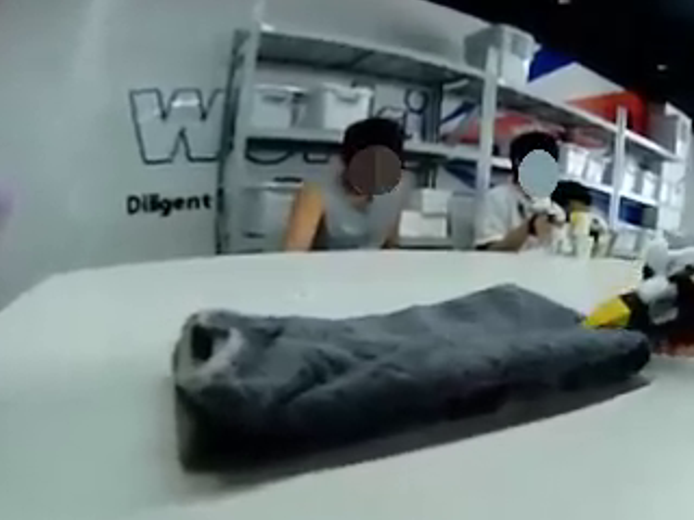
| pixel (x=675, y=124) depth | 4.55 m |
| pixel (x=569, y=414) depth value | 0.26 m |
| pixel (x=402, y=495) ↔ pixel (x=569, y=414) distance | 0.15 m |
| pixel (x=402, y=495) depth estimate | 0.19 m |
| depth of pixel (x=204, y=11) | 2.74 m |
| further back: pixel (x=354, y=92) or pixel (x=484, y=174) | Pixel (x=484, y=174) |
| pixel (x=608, y=126) distance from viewpoint | 3.78 m |
| pixel (x=675, y=124) distance from pixel (x=484, y=174) | 3.63 m |
